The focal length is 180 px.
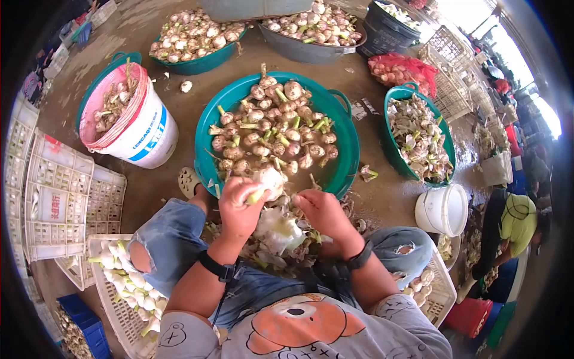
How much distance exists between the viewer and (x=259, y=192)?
303 millimetres

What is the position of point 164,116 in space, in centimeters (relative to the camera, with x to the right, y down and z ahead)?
(-44.2, -24.0, 54.0)

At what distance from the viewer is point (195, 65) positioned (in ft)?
2.120

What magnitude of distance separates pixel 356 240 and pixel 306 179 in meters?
0.350

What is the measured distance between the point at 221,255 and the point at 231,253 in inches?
0.71

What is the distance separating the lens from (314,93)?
2.185ft

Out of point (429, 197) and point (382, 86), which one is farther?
point (382, 86)

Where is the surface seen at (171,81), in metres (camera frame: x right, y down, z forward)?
(-0.619, -0.549, 0.756)

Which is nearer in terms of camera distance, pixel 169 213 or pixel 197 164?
pixel 169 213

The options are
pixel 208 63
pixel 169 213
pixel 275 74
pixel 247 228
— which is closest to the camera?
pixel 247 228

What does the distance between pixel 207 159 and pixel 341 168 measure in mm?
470

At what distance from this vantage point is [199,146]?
0.543 meters

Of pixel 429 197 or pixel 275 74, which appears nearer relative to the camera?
pixel 275 74

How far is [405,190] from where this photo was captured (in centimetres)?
82.2

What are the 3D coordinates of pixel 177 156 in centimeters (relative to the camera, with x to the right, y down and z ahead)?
(-45.3, -10.6, 67.9)

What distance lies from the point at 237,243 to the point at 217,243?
3.4 centimetres

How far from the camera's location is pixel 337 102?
0.636m

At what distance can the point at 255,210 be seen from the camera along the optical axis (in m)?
0.303

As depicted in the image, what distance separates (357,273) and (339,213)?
126 mm

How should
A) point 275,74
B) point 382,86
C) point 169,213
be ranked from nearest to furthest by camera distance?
1. point 169,213
2. point 275,74
3. point 382,86

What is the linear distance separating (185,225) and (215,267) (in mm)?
150

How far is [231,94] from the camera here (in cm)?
59.4

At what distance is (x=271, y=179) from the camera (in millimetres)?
328
